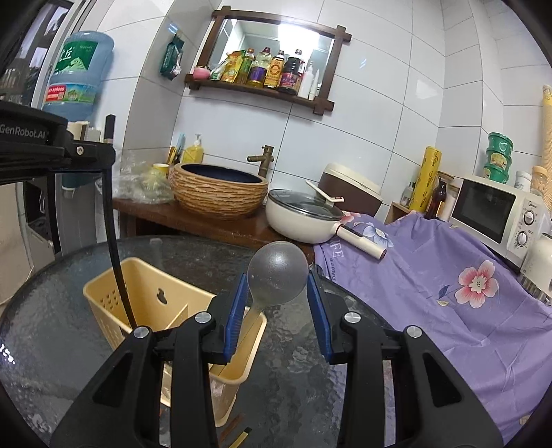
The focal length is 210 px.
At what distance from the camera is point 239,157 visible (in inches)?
40.61

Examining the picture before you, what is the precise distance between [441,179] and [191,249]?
1.111 metres

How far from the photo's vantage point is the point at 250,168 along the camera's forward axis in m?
1.052

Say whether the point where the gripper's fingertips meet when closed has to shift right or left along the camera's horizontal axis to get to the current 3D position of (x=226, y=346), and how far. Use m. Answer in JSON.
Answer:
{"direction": "left", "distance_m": 0.020}

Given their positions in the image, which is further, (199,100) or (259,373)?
(199,100)

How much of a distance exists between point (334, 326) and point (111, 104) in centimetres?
99.0

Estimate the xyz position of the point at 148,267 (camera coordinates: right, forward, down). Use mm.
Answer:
(-120, 170, 42)

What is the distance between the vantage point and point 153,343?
0.201 ft

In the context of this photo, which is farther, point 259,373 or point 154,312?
point 259,373

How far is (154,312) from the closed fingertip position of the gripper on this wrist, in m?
0.152

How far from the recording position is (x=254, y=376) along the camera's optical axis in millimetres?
236

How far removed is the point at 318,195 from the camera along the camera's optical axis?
0.910 meters

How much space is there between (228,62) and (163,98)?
0.356m

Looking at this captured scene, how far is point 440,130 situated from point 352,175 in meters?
0.768

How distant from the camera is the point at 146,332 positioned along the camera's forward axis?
0.207 ft

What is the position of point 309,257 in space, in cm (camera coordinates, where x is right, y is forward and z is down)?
(10.6, 66.3, 11.3)

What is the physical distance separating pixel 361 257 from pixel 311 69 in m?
0.864

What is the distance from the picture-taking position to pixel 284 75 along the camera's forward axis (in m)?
0.794

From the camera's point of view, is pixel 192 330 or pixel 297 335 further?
pixel 297 335

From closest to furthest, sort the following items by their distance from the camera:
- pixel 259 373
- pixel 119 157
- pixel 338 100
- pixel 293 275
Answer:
pixel 293 275, pixel 259 373, pixel 119 157, pixel 338 100

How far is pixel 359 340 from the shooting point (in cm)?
6.3

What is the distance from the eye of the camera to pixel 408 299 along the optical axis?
1.686 ft

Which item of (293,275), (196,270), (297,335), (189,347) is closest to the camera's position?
(189,347)

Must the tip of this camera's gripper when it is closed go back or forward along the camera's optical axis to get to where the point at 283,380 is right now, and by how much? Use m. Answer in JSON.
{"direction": "forward", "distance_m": 0.109}

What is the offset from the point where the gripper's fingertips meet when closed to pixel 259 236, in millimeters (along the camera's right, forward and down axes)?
(-53, 552, 10)

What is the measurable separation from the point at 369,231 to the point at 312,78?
0.742 meters

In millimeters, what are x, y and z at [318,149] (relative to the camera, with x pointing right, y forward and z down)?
(215, 1014, -368)
